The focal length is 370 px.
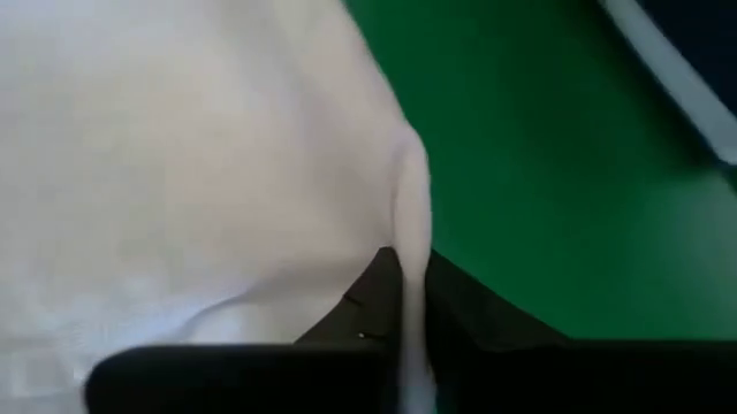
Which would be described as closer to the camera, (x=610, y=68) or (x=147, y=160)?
(x=147, y=160)

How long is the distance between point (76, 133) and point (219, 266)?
0.097m

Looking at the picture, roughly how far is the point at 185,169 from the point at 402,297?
137 mm

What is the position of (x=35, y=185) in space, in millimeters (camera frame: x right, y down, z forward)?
(-152, -10, 169)

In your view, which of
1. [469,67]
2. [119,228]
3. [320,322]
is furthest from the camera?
[469,67]

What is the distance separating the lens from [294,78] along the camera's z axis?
0.641ft

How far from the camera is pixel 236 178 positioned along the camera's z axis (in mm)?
178

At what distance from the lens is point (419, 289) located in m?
0.096

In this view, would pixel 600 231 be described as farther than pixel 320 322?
Yes

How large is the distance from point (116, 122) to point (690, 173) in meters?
0.332

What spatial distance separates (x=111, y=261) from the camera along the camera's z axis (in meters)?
0.163

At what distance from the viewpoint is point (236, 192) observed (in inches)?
6.95

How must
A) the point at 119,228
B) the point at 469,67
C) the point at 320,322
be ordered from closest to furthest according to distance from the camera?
1. the point at 320,322
2. the point at 119,228
3. the point at 469,67

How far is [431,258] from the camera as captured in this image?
9.4cm

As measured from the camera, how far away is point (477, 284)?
80mm

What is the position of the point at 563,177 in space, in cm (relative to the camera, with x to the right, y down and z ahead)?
(11.4, -1.8, 21.7)

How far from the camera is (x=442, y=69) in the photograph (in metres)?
0.228

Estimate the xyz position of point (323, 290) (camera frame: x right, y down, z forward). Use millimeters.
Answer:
(-21, 37, 169)

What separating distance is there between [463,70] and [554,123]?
0.213 feet

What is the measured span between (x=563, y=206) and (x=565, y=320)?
2.48 inches

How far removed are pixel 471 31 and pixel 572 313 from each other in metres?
0.181

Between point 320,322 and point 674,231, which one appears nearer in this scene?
point 320,322

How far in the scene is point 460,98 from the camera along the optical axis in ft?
0.733
